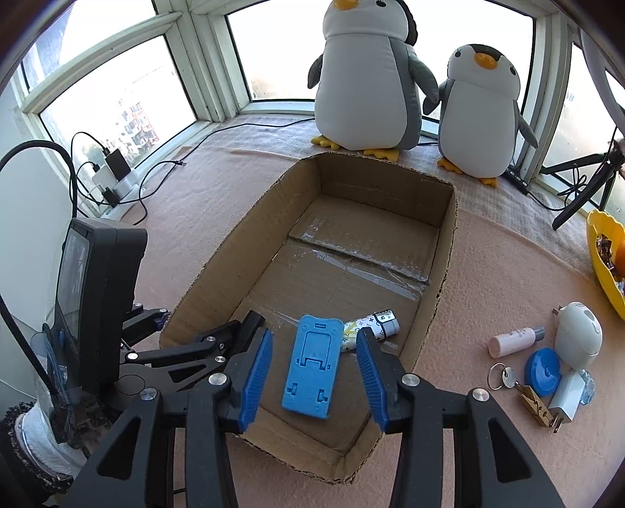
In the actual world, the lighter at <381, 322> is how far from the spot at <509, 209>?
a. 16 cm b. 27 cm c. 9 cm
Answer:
b
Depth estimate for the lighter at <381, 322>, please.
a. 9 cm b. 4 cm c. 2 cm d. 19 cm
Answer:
d
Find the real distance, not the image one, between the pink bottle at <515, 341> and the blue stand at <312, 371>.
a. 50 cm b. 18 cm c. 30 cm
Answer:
b
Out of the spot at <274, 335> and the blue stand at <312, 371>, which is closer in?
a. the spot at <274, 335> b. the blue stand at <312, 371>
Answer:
b
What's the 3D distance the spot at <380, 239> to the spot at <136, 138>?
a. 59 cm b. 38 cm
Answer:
a
